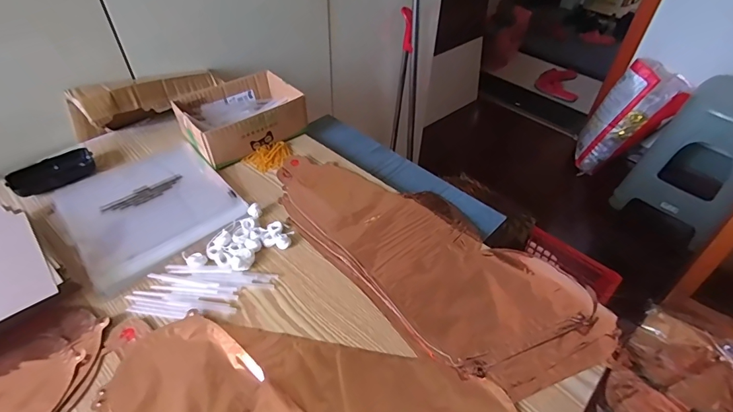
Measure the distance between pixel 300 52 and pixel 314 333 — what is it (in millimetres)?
791

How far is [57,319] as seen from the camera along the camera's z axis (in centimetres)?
45.8

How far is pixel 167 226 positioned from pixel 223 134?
0.159m

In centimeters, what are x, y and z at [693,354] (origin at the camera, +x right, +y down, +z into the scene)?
(61.0, 27.8, 75.6)

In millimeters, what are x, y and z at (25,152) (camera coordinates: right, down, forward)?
(-548, -85, 651)

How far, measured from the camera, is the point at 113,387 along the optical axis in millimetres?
408

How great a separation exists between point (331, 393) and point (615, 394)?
1.985 ft

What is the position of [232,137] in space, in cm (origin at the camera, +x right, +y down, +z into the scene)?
(-20.7, -10.7, 62.9)

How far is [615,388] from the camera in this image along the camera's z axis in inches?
29.21

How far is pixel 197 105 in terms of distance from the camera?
0.690 metres

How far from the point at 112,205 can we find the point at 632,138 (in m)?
1.949

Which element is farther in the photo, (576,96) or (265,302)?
(576,96)

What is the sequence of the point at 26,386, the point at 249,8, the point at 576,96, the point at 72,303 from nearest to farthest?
the point at 26,386 → the point at 72,303 → the point at 249,8 → the point at 576,96

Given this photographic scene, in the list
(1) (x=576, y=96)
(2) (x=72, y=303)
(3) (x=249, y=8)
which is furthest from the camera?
(1) (x=576, y=96)

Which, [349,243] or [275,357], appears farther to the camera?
[349,243]

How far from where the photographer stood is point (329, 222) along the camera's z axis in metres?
0.566

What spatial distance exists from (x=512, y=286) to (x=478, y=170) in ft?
6.070

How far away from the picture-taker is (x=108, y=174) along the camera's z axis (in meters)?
0.628

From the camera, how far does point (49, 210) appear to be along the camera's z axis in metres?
0.580

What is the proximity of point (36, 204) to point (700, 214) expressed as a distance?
6.669ft

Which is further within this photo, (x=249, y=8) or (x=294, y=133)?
(x=249, y=8)

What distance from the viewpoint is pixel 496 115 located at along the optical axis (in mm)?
2224

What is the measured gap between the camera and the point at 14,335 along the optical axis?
443 mm
